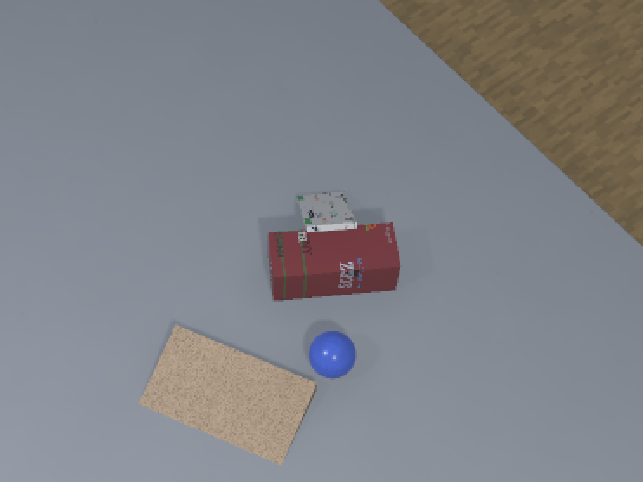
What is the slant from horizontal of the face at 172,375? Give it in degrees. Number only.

13

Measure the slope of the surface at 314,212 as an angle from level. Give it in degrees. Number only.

37

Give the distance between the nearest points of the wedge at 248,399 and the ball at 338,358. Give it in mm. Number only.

8

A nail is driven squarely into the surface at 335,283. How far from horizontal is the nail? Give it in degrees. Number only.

0

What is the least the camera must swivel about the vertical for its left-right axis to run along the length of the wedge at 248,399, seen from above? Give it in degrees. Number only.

23

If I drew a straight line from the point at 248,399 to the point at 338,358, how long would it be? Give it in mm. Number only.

89

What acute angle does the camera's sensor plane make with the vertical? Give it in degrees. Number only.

59

